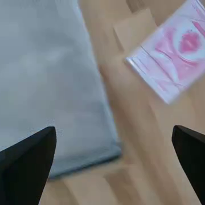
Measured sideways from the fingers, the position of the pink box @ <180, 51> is 2.8 in to the right.
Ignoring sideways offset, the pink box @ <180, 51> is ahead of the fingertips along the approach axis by 3.8 in.
